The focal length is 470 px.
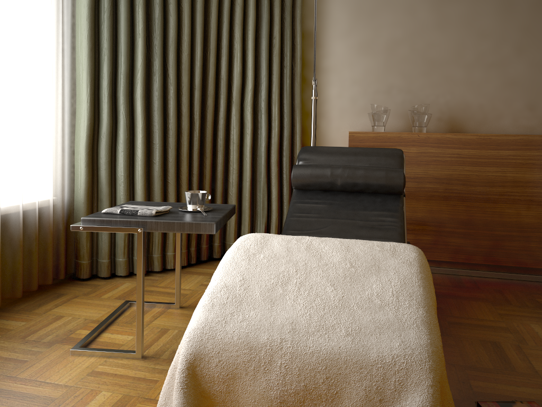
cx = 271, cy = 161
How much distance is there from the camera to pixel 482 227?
2.92m

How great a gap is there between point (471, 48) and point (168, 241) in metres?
2.46

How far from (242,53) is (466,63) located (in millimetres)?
1583

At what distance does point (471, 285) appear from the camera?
275 cm

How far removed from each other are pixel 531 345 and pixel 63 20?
273 cm

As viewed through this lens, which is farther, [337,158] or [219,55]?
[219,55]

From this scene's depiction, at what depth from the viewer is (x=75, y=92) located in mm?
2653

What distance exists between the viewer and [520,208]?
2.86 m

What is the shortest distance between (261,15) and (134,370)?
236 cm

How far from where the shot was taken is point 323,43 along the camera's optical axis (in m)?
3.53

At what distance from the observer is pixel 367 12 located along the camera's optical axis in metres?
3.45

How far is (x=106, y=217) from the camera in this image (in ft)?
5.88

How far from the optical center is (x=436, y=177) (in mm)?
2966

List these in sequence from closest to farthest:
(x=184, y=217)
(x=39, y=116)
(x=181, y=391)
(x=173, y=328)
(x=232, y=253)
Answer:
(x=181, y=391) → (x=232, y=253) → (x=184, y=217) → (x=173, y=328) → (x=39, y=116)

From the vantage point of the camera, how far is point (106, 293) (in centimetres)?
246

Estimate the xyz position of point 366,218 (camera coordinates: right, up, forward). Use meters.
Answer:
(0.46, -0.27, 2.24)

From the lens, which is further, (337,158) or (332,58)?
(332,58)

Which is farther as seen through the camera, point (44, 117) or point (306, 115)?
point (306, 115)

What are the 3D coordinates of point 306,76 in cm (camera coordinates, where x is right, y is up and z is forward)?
(27, 65, 357)

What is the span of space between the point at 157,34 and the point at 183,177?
0.87m

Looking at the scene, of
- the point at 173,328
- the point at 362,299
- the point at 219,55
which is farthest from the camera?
the point at 219,55

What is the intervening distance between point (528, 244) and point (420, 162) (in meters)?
0.81

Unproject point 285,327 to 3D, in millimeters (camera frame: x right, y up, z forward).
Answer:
(34, -398, 1124)
